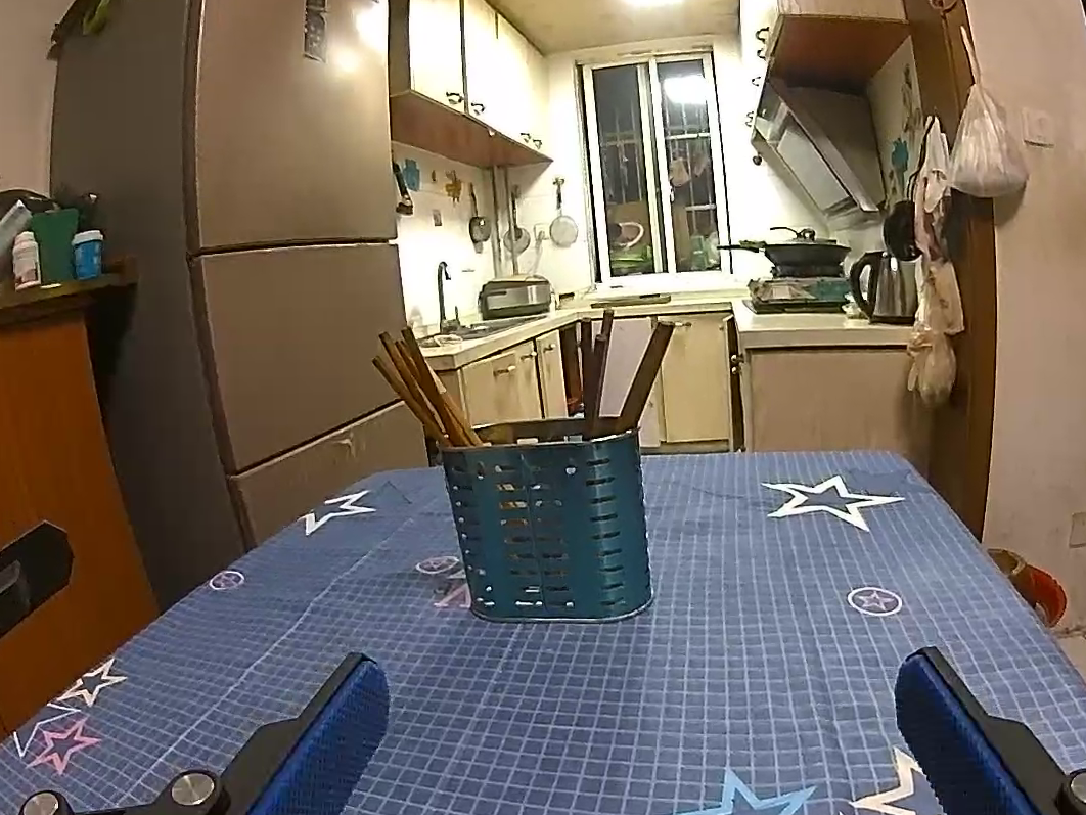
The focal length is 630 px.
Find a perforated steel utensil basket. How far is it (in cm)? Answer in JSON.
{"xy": [546, 504], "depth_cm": 43.9}
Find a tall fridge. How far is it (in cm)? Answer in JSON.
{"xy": [222, 117], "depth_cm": 71.0}
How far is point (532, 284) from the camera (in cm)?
309.7
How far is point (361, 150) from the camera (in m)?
1.069
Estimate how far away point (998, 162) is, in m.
1.054
